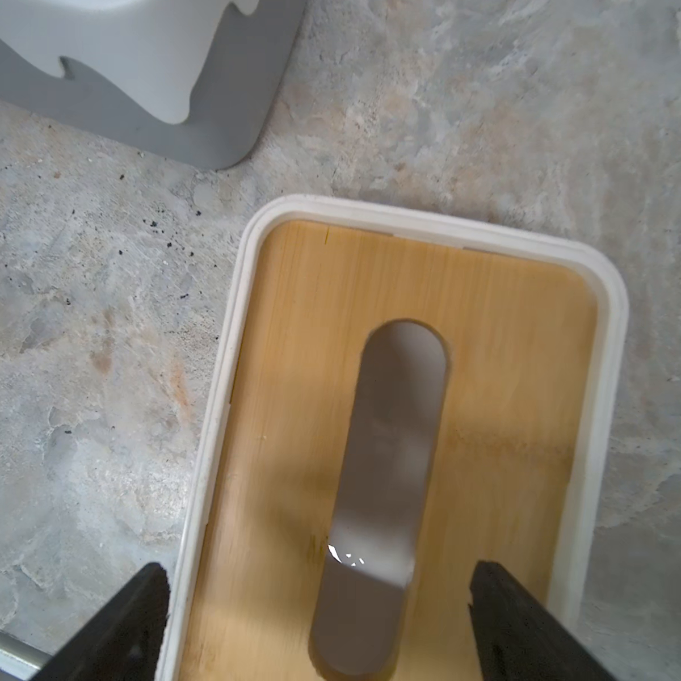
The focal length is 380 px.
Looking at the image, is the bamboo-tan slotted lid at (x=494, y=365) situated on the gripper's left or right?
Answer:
right
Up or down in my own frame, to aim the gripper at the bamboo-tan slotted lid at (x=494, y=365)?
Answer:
up
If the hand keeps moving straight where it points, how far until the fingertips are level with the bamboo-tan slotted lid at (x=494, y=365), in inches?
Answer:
2.0 inches
